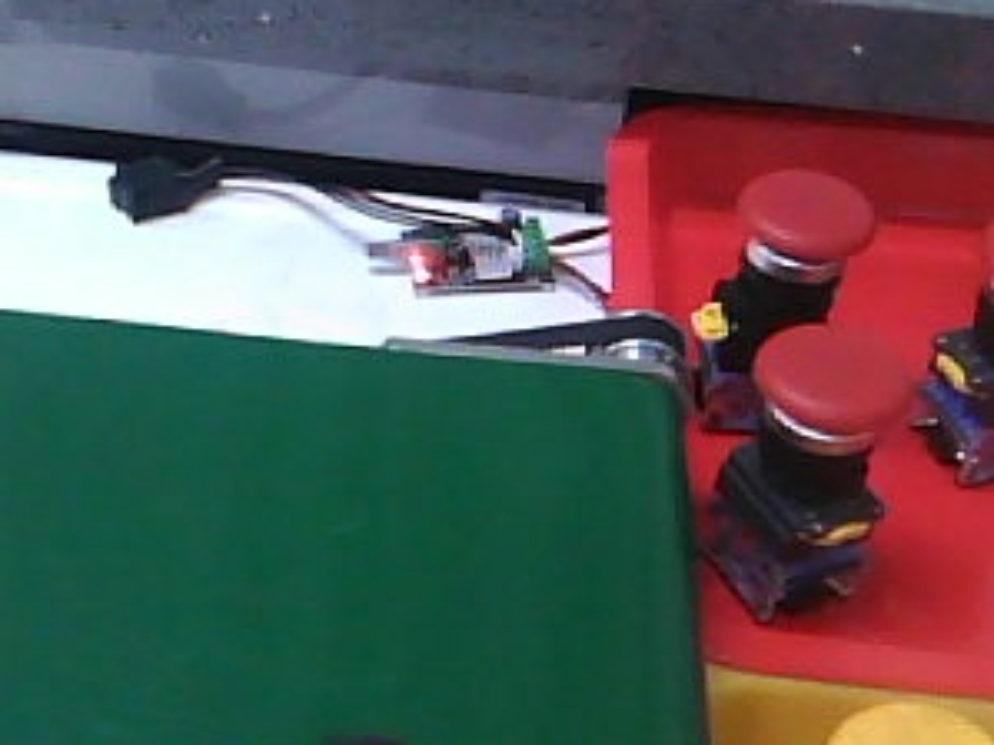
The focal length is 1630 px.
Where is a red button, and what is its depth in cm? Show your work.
Pixel: (806, 217)
Edge pixels: (743, 216), (872, 216)
Span in the image = 872 - 743 = 129 px
Actual span ≈ 3.5 cm
Distance from the camera = focal length · actual span / span in the image = 1630 · 3.5 / 129 = 44.2 cm
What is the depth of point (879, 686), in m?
0.39
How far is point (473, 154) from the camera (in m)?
0.60
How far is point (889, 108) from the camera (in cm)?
54.4
